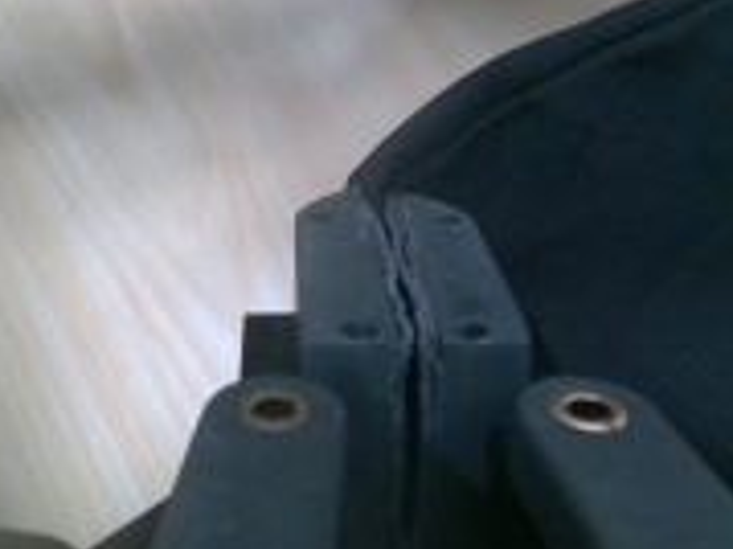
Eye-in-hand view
[request] For this image, determine the depth of the point at x=354, y=51.
[reply] 21.8 cm
[request] Can you tell how far the point at x=284, y=100 is from the camera?
[reply] 21.2 cm
[request] Tell me the distance between the camera and the point at x=108, y=51.
[reply] 21.9 cm
[request] What distance is there between the point at x=518, y=174 and the point at x=108, y=51?
[reply] 10.7 cm
[request] Does the point at x=260, y=129 fall at a range of less than 30 cm from the camera?
[reply] yes
[request] If you measured straight from the point at x=284, y=100 to the point at x=493, y=313 with a ruler, what would you get?
[reply] 13.5 cm
